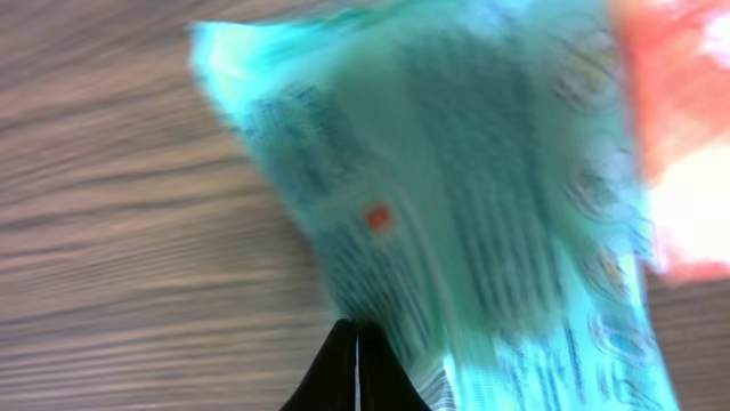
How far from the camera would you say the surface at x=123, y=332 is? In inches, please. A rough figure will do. 5 in
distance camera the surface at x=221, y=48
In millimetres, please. 96 mm
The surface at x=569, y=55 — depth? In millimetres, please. 85 mm
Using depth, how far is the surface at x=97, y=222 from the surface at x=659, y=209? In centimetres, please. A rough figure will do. 16 cm
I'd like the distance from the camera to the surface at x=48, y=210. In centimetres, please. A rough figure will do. 12 cm
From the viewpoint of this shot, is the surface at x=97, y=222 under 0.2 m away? yes
